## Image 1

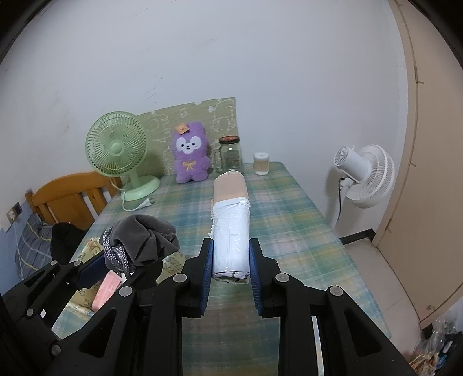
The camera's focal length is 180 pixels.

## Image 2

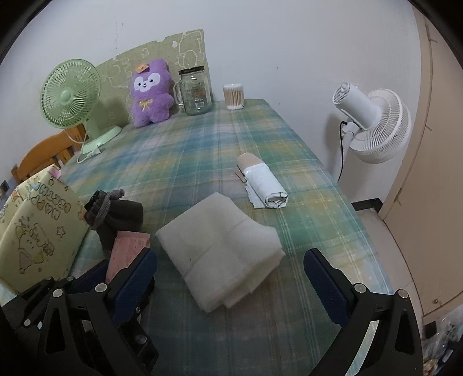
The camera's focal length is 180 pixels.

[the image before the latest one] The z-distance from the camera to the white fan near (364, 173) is 0.560 m.
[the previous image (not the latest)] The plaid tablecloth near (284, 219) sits 0.416 m from the camera.
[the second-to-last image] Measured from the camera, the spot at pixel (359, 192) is 0.586 m away.
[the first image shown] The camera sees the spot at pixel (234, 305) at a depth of 0.252 m.
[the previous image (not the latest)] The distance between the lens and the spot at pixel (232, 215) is 0.128 m.
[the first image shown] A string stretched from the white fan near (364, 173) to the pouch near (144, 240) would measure 0.761 m.
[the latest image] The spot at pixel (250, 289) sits 0.106 m from the camera.
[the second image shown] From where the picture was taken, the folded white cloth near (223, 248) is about 0.117 m away.
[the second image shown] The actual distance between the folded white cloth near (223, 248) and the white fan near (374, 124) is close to 0.579 m.
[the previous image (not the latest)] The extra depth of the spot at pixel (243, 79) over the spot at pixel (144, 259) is 0.447 m.
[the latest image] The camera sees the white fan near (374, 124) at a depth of 0.378 m.
